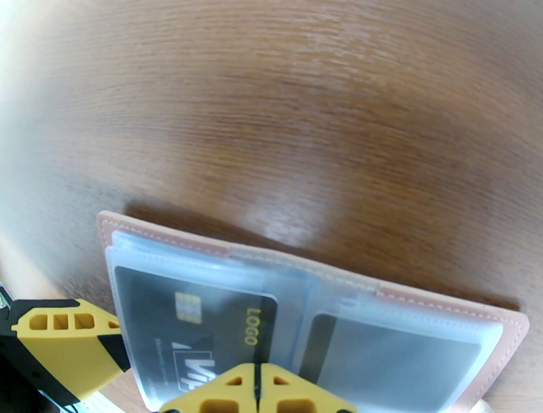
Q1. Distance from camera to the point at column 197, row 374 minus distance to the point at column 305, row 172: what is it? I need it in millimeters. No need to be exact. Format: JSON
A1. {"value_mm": 25}

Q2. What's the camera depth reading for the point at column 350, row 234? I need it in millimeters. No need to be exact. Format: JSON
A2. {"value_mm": 73}

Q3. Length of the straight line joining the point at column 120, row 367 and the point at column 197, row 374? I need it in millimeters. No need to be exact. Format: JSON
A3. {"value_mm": 44}

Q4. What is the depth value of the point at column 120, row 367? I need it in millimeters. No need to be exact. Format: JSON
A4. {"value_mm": 107}

